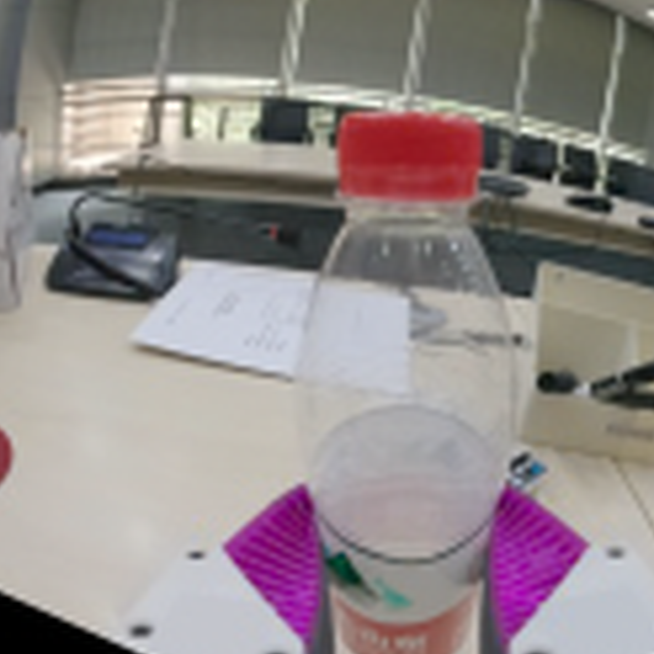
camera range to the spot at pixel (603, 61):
4.42 m
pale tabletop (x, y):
(130, 454)
